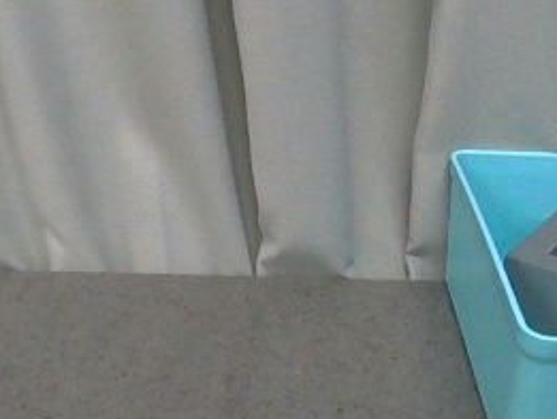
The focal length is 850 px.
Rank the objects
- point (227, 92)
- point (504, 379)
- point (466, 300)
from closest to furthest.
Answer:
point (504, 379) < point (466, 300) < point (227, 92)

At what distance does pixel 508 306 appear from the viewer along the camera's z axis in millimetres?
453

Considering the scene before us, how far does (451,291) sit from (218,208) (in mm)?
184

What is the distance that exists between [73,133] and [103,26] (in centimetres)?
8.1

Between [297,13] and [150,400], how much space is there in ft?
0.858

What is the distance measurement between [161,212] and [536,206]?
11.12 inches

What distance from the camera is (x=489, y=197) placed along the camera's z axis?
64.0cm

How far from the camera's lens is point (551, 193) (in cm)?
64.1

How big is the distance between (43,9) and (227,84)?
130 millimetres

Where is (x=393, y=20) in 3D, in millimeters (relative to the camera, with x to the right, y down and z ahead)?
(78, -126, 601)

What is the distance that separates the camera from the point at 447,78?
59.0 centimetres

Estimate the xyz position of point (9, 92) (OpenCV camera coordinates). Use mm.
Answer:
(-187, -79, 611)

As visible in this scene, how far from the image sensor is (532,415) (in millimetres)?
447

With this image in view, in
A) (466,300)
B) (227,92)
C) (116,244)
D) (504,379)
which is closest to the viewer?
(504,379)

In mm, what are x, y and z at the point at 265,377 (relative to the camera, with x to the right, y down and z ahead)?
(-9, 110, 553)

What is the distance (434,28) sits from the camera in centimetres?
57.9

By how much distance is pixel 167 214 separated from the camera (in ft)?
2.141

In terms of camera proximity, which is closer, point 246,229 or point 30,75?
point 30,75

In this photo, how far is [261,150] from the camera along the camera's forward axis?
23.74 inches

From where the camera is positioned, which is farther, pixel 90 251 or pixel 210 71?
pixel 90 251

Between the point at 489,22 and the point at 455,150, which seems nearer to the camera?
the point at 489,22

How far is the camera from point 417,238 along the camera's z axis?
658 mm

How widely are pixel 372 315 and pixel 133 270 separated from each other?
192mm
